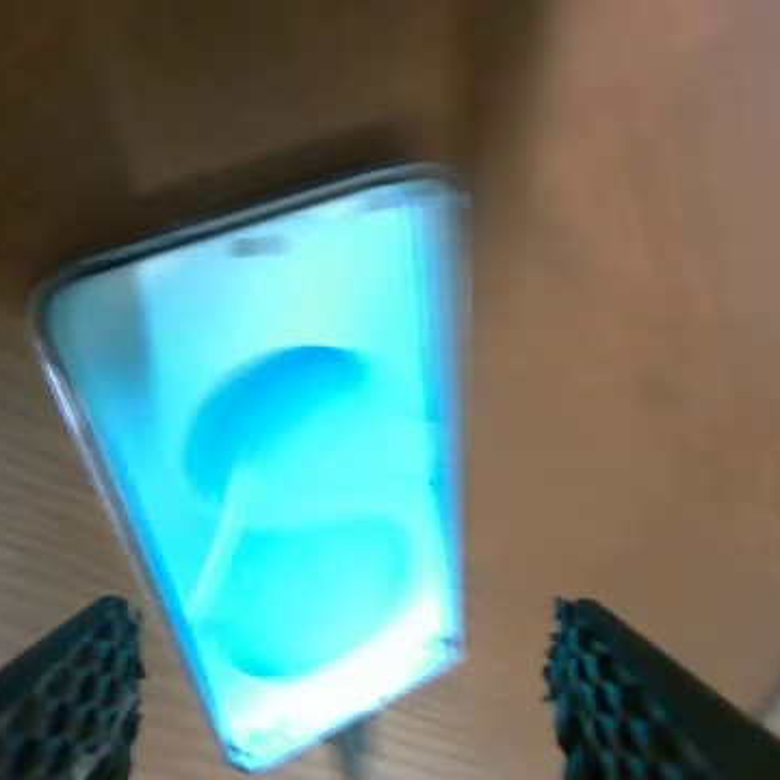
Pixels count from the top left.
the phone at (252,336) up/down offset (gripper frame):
2.9 centimeters up.
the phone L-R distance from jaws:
1.4 centimeters left.
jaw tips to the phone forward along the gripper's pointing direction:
3.9 centimeters.
